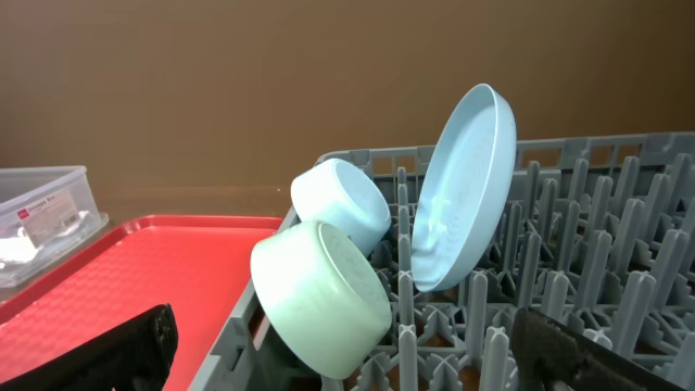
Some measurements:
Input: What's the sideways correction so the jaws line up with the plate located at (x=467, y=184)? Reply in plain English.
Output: It comes to 118 millimetres to the right.
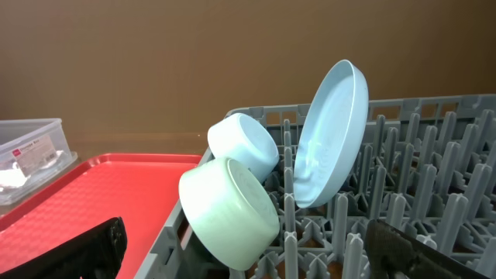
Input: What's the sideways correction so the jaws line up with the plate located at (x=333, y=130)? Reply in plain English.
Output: It comes to 118 millimetres to the right.
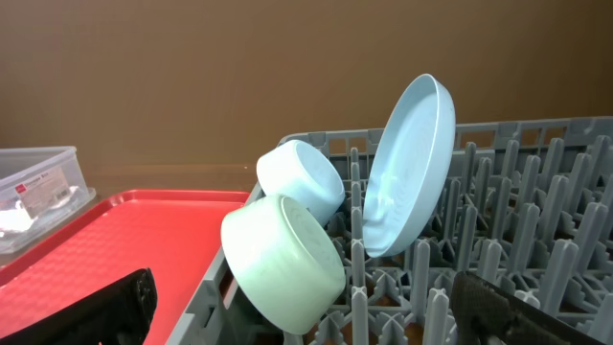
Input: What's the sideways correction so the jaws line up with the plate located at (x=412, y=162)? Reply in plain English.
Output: It comes to 118 millimetres to the right.
